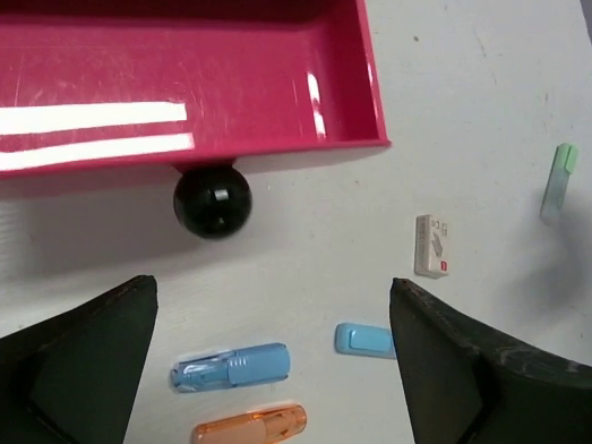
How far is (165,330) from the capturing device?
29.5cm

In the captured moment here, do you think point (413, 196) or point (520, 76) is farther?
point (520, 76)

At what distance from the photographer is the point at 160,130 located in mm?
182

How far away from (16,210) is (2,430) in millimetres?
230

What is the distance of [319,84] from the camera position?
8.80 inches

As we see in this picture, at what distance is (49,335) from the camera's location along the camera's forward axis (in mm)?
92

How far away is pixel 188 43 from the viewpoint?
192 mm

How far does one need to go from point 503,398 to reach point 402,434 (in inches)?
13.89

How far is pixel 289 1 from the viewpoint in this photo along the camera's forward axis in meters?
0.209

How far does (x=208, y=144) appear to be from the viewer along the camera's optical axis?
0.626ft

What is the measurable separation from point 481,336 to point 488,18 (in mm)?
568

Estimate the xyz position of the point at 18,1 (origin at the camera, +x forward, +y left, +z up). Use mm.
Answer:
(159, 100, 79)

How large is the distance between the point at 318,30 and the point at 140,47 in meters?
0.088

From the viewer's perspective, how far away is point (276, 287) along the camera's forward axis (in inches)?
13.48

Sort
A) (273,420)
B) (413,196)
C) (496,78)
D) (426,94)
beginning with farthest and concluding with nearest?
(496,78) > (426,94) > (413,196) > (273,420)

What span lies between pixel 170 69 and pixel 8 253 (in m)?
0.159

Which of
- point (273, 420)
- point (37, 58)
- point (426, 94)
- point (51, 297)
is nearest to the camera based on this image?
point (37, 58)

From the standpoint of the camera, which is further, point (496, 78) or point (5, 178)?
point (496, 78)

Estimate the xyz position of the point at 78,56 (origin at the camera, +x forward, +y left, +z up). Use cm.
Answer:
(17.0, 8.3, 6.4)

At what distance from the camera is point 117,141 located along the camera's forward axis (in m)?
0.173

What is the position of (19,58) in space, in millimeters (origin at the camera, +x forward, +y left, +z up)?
(160, 100, 59)

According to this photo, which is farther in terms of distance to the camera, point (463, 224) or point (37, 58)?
point (463, 224)
